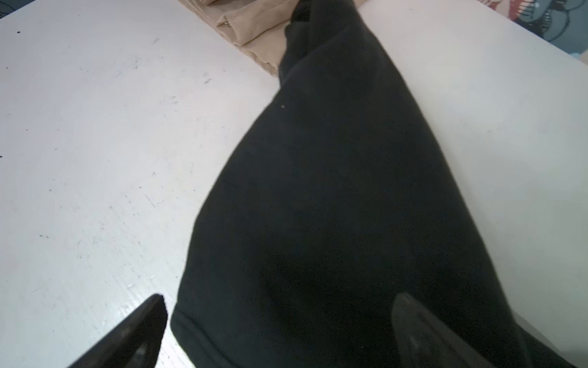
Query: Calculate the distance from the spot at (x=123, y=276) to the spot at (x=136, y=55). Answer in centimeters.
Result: 25.2cm
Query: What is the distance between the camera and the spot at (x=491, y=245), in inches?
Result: 9.4in
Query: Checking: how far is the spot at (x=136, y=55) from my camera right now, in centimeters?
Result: 28.4cm
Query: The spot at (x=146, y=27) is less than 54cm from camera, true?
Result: yes
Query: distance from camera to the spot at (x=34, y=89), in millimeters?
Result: 264mm
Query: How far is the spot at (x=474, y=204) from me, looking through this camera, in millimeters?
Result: 250mm
